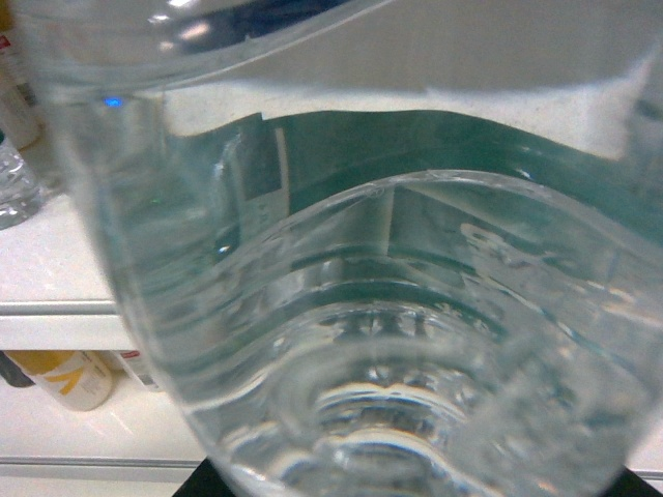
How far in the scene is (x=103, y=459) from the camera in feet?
1.645

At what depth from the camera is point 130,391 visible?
0.561 m

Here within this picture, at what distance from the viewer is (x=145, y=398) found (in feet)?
1.814

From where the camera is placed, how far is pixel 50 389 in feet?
1.634

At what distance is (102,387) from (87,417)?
4.3cm

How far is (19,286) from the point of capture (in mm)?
297

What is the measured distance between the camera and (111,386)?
0.562 m

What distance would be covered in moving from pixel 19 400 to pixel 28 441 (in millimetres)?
74

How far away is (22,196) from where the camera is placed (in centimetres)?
35.0

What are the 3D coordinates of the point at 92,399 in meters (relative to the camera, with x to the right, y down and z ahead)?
(-0.322, 0.185, 0.536)

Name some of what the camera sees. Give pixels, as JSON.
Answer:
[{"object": "close bottle", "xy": [352, 343]}]

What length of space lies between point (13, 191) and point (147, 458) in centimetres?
34.0

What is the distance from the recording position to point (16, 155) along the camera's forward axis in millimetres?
339

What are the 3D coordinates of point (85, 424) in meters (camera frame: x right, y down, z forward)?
(-0.331, 0.217, 0.534)

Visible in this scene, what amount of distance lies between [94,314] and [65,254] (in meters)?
0.081
